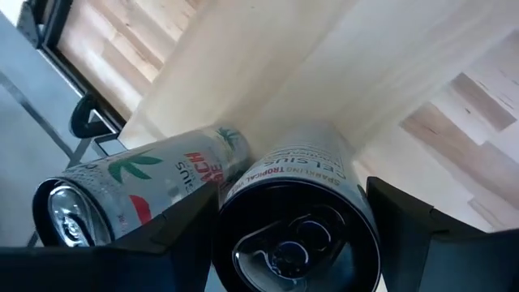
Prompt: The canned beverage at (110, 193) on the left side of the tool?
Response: yes

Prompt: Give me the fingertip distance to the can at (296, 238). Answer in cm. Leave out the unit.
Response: 3.3

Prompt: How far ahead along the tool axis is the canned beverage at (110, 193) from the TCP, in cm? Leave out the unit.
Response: 0.7

